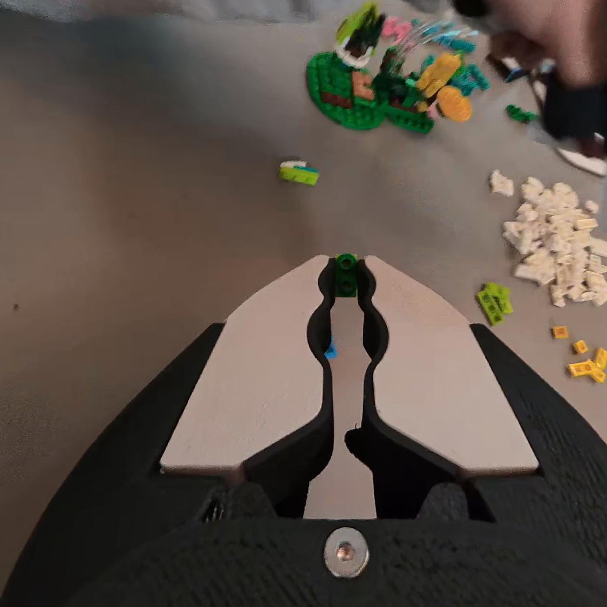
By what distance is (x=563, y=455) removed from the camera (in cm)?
6.1

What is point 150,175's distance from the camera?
218 millimetres

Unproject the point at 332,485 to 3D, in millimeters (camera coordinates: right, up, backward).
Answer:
(16, -82, -181)

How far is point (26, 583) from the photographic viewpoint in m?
0.058

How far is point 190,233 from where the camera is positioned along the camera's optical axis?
0.211 meters

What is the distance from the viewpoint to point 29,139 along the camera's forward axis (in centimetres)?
20.7

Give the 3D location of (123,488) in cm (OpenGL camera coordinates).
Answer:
(-2.7, -2.9, -6.6)

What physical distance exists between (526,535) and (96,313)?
0.181m

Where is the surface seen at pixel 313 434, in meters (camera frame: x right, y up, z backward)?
(0.003, -0.023, -0.071)

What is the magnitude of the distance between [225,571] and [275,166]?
229 mm

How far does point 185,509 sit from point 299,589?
0.022 m

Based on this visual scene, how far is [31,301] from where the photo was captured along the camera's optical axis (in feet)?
0.585

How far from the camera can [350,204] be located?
0.252 metres

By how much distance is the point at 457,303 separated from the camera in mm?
244

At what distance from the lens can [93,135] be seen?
21.8 centimetres

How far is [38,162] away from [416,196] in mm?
224
